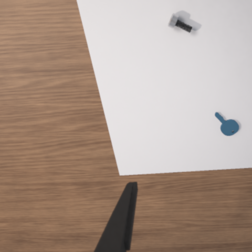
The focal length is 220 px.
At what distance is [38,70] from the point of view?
32.0 cm

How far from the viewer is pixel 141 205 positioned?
0.43m

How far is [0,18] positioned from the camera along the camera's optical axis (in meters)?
0.29

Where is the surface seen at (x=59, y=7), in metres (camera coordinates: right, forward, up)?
(-0.074, 0.275, 0.138)

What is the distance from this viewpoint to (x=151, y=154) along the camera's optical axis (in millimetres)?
360

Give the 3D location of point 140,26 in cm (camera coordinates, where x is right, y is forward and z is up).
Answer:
(1.8, 26.7, 11.9)

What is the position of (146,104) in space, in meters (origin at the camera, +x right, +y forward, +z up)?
(0.030, 0.317, 0.030)

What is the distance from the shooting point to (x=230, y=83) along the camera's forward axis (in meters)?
0.28

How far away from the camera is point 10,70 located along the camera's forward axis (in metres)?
0.33

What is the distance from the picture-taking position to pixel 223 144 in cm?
33.0

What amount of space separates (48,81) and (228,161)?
0.969ft

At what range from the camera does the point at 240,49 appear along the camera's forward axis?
0.26 metres

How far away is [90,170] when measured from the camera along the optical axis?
0.40 metres

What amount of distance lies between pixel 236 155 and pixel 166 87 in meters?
0.16
